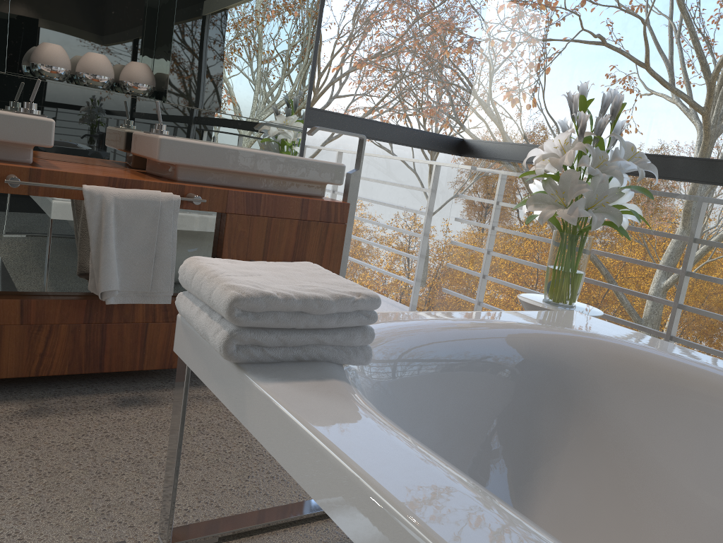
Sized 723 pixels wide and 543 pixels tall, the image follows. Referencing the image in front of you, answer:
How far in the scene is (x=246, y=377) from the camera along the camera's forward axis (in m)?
1.02

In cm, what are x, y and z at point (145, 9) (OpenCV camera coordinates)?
(-88, -104, 255)

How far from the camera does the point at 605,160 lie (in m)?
2.06

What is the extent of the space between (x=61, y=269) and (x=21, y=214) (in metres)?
0.21

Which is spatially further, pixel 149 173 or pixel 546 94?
pixel 546 94

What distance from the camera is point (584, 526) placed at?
1.51m

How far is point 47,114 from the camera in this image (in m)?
2.25

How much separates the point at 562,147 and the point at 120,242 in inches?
58.5

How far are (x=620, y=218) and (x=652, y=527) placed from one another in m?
1.01

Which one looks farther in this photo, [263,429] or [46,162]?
[46,162]

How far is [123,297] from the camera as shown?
1986mm

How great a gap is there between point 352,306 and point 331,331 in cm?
6

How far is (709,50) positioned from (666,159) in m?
14.4

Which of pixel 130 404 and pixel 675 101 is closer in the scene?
pixel 130 404

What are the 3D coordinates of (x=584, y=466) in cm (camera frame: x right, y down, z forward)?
(56, 51, 159)

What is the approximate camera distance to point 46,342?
197 cm

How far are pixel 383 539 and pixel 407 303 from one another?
55746 mm

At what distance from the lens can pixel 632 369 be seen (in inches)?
64.6

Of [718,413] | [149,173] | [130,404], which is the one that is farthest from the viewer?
[149,173]

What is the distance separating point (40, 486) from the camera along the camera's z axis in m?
1.49

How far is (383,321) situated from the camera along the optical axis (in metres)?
1.51

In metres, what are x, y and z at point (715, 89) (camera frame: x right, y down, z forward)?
(7.55, -3.74, 13.34)

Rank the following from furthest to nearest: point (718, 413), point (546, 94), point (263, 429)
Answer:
1. point (546, 94)
2. point (718, 413)
3. point (263, 429)
